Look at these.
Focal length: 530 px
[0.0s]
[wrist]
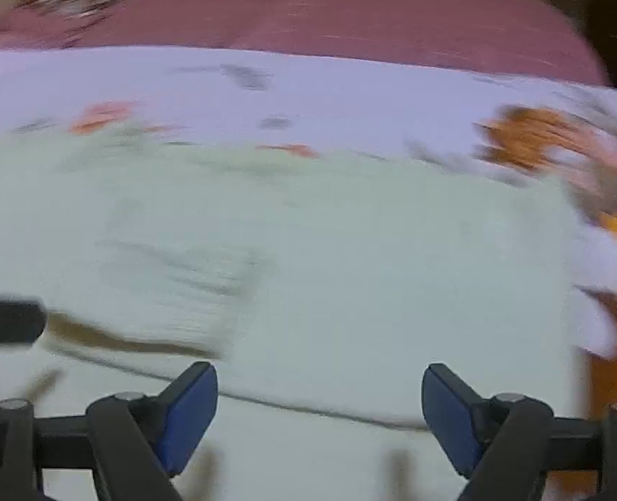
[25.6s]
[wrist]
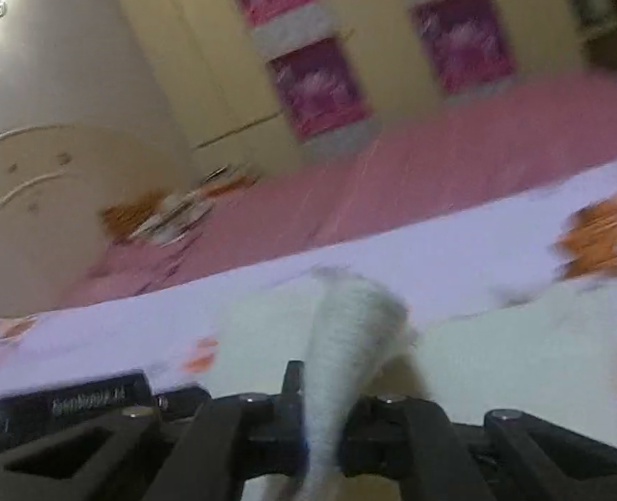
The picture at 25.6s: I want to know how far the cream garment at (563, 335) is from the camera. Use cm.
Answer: 29.3 centimetres
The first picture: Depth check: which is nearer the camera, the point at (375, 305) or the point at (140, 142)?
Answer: The point at (375, 305)
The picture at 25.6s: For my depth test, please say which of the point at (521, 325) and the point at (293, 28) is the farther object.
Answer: The point at (293, 28)
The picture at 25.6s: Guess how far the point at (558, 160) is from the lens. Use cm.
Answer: 113.9 centimetres
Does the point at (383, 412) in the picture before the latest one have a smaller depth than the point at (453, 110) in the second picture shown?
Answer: Yes
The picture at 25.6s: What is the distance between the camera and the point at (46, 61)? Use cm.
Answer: 193.5 centimetres
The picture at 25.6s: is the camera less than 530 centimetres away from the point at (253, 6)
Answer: Yes
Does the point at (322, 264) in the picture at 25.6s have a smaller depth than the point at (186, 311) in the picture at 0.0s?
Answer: No
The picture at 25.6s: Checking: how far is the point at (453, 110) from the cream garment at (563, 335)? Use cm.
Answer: 173.8 centimetres
